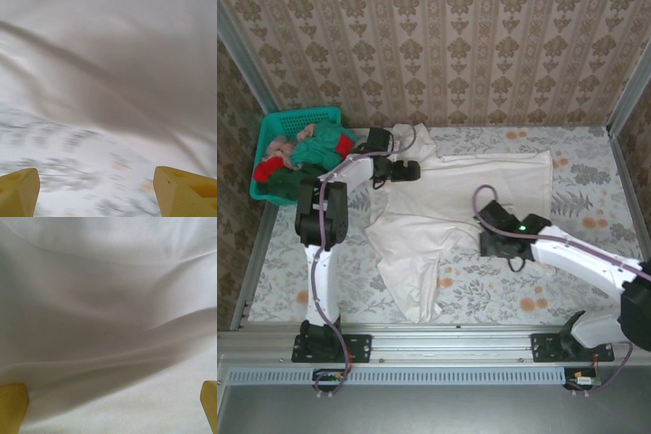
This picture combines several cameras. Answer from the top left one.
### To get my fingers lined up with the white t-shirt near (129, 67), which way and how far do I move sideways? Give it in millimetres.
right 35

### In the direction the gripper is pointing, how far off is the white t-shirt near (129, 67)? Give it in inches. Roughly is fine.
4

